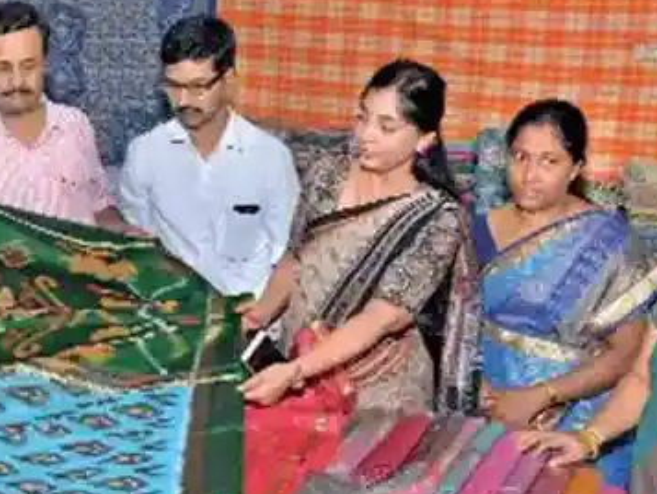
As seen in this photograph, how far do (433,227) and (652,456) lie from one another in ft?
1.96

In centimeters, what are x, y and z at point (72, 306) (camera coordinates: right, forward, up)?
(-50, 244, -12)

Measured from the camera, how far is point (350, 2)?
5044 millimetres

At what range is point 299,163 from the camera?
4841 millimetres

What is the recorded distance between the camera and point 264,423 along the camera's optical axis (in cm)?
215

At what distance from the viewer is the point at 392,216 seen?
2.59 m

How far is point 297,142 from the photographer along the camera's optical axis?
4.99 m

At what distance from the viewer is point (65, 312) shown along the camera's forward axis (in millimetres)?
2416

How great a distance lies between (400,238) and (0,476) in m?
1.01

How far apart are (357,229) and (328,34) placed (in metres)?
2.61

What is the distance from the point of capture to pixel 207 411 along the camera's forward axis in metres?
2.11

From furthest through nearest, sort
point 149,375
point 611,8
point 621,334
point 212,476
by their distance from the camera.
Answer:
point 611,8 → point 621,334 → point 149,375 → point 212,476

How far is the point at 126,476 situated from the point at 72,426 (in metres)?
0.21

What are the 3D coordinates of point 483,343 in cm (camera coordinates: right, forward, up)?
(37, 307, -23)

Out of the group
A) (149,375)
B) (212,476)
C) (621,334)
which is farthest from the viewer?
(621,334)

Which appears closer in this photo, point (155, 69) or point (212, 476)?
point (212, 476)

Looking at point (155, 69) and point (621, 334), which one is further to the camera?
point (155, 69)

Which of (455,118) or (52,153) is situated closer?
(52,153)

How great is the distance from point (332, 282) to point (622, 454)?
2.40ft

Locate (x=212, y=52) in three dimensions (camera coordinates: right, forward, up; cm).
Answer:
(-30, 327, 51)

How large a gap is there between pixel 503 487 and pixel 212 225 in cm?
178

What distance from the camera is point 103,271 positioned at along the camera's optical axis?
8.16 feet

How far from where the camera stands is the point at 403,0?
4976 mm
